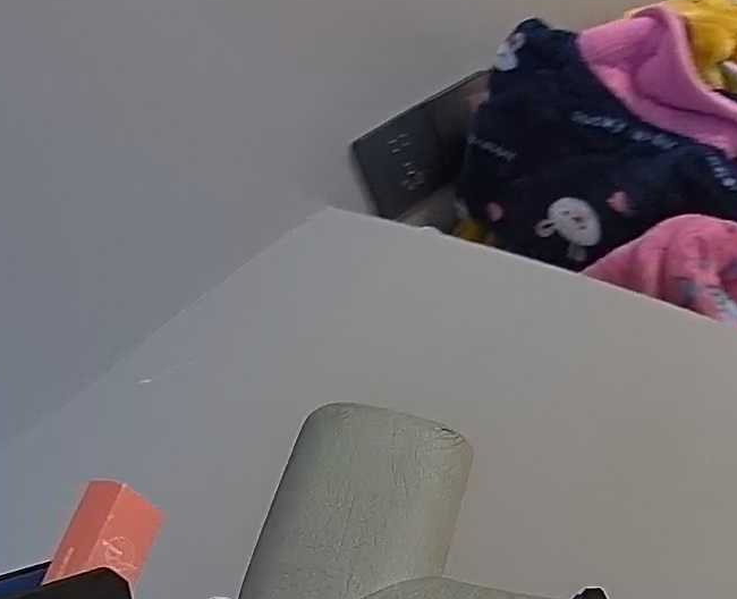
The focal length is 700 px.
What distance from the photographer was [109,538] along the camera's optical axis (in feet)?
0.585

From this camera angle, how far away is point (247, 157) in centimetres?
54.8

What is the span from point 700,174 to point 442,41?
28.4 centimetres

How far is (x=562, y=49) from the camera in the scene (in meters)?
0.522

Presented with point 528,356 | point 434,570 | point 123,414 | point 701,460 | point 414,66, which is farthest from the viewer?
point 414,66

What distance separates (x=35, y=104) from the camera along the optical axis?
437 millimetres

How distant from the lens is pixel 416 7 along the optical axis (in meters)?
0.598

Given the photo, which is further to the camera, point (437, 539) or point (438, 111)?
point (438, 111)

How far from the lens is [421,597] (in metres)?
0.095

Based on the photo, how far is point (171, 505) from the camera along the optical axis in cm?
36.0

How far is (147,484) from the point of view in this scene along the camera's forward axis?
382 mm

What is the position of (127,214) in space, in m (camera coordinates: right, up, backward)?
(-0.180, 0.069, -0.501)

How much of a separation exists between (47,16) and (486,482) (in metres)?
0.419

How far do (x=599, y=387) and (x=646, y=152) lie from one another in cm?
24.7

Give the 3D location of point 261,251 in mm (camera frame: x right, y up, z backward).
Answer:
(-89, 42, -577)

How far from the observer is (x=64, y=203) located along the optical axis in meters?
0.469

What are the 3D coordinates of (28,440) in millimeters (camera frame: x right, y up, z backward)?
(-262, -97, -480)

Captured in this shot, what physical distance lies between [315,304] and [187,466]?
14.5cm

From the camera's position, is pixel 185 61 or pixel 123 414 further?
pixel 185 61

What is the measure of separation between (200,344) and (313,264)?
103 millimetres

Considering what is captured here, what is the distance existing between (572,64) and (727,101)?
127mm

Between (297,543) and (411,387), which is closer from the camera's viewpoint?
(297,543)

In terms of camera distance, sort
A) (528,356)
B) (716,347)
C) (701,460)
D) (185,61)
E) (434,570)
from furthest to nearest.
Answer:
(185,61)
(528,356)
(716,347)
(701,460)
(434,570)
